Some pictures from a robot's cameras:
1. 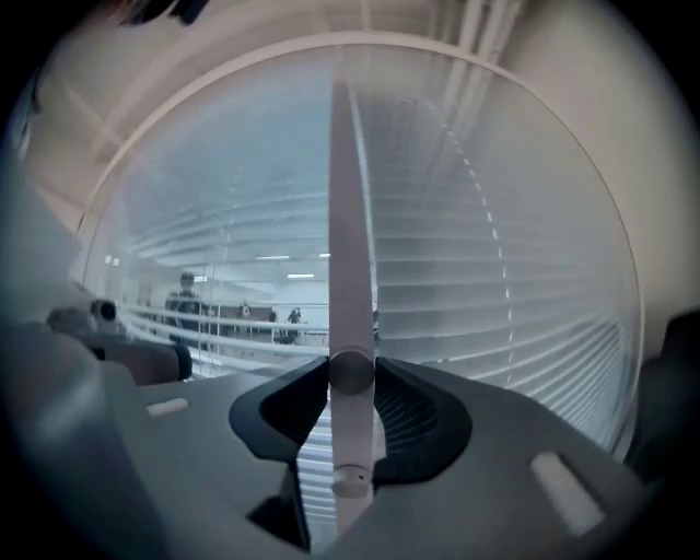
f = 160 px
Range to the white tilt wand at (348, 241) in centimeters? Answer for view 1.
approx. 12 cm
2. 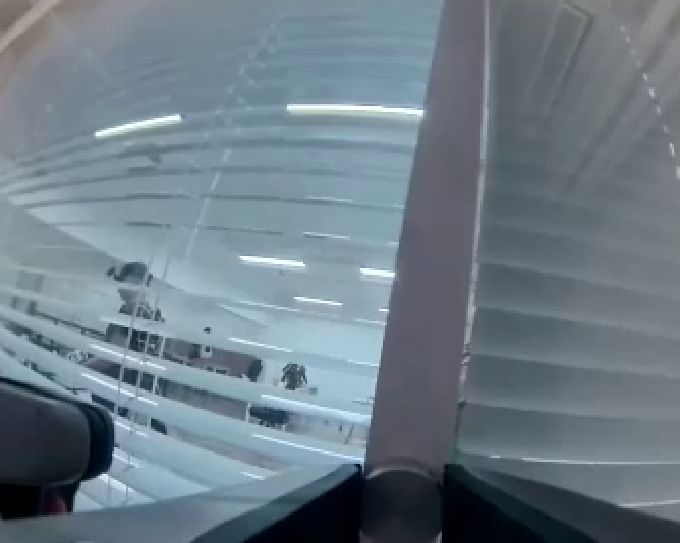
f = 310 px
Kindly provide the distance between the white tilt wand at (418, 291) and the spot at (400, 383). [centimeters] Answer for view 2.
approx. 3 cm
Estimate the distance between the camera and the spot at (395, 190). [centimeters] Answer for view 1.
approx. 17 cm
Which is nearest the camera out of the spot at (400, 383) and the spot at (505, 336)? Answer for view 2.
the spot at (400, 383)
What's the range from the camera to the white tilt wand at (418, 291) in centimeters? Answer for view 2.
approx. 11 cm
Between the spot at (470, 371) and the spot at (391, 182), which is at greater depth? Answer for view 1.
the spot at (391, 182)
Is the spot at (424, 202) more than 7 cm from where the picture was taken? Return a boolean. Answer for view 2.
true
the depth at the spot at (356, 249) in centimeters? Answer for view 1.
approx. 12 cm
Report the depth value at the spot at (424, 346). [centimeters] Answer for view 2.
approx. 11 cm
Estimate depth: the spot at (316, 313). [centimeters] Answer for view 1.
approx. 16 cm
